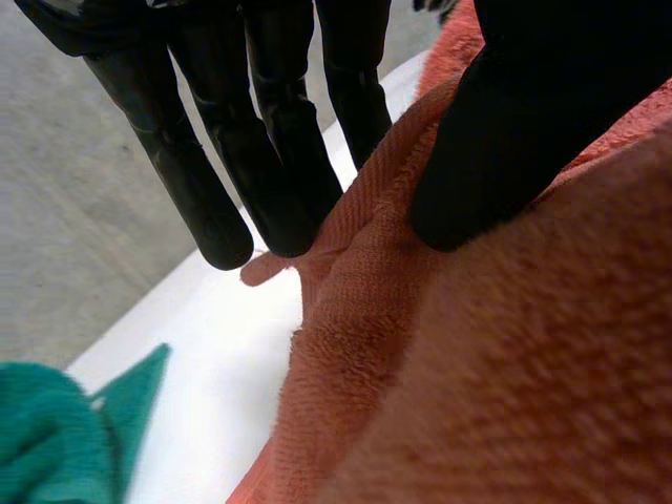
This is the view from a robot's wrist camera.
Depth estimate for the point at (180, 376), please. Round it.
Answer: 25 cm
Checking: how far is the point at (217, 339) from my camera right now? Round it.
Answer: 27 cm
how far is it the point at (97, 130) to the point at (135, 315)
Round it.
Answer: 23 cm
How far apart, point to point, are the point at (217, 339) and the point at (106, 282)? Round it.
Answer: 30 cm
